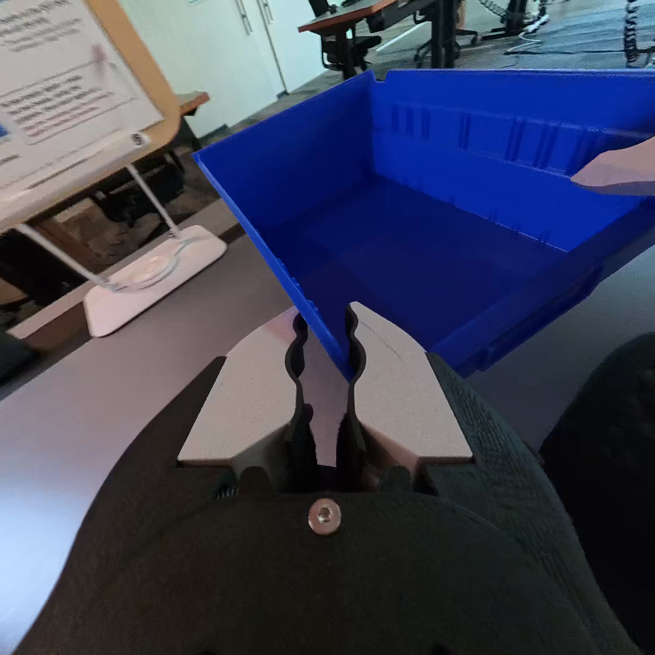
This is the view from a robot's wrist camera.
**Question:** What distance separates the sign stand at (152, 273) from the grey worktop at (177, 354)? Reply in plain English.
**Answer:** About 195 mm.

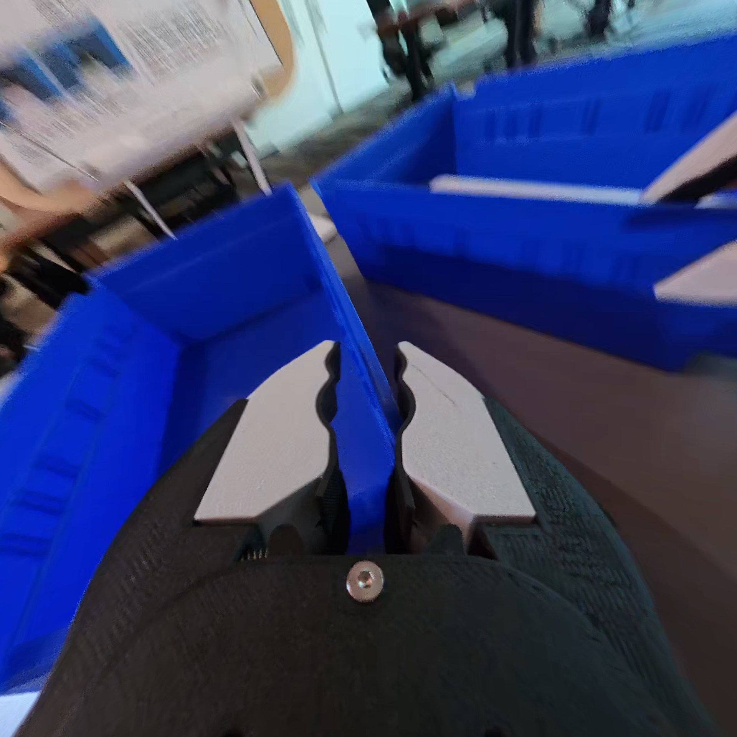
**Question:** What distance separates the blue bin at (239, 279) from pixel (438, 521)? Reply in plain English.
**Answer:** About 326 mm.

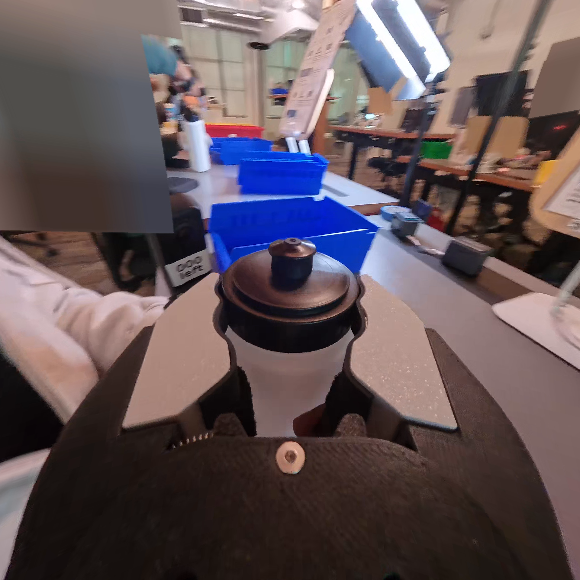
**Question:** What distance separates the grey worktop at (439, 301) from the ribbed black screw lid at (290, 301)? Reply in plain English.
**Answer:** About 447 mm.

